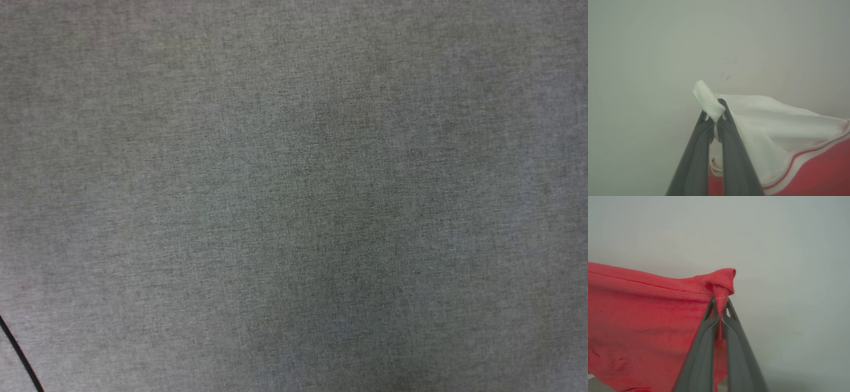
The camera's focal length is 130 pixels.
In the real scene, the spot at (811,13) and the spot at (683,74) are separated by 27.1cm, point to point.
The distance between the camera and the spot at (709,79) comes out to 25.6cm.
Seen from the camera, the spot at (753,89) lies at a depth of 26.8cm.
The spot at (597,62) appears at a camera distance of 23.6cm.
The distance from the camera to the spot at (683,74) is 25.0cm.
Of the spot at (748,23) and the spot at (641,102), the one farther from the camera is the spot at (641,102).
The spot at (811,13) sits 24.2cm from the camera.
